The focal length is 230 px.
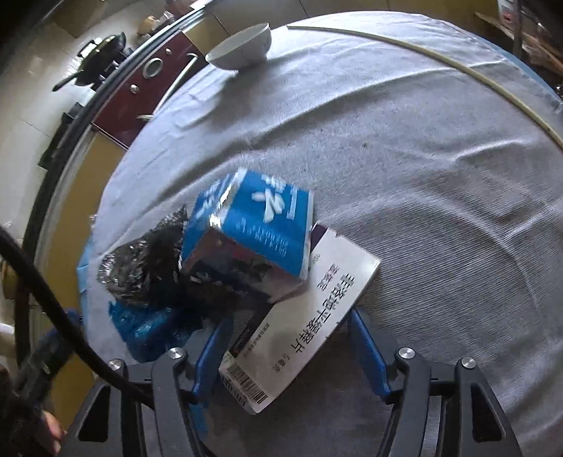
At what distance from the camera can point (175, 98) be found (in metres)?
0.414

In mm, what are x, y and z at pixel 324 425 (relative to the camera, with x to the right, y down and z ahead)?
(26, 121, 98)

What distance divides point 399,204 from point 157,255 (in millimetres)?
153

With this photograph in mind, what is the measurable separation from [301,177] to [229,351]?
13.5 cm

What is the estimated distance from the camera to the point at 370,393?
9.7 centimetres

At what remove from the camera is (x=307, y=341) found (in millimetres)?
110

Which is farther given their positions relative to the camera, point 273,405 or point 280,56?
point 280,56

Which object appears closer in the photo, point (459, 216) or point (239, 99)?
point (459, 216)

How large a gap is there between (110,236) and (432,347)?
43.3cm

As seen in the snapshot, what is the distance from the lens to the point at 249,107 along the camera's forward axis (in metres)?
0.245

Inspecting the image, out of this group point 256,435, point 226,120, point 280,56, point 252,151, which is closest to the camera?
point 256,435

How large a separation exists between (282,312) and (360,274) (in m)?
0.048

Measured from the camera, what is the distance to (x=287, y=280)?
0.113 m

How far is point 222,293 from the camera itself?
0.125 metres

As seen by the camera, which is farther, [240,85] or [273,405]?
[240,85]

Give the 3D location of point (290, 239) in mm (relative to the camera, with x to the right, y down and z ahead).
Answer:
(5, 6, 121)

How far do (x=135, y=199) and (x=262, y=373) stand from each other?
31.3cm

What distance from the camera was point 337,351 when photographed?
0.379 ft

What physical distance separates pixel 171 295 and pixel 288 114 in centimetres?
19.2

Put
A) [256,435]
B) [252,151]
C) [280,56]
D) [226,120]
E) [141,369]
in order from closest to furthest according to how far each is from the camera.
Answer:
[141,369] → [256,435] → [252,151] → [226,120] → [280,56]

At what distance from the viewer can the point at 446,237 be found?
0.363 feet

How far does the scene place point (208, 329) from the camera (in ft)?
0.300

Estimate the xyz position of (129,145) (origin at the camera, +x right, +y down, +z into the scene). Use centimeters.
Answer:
(-39.1, -22.3, 45.9)
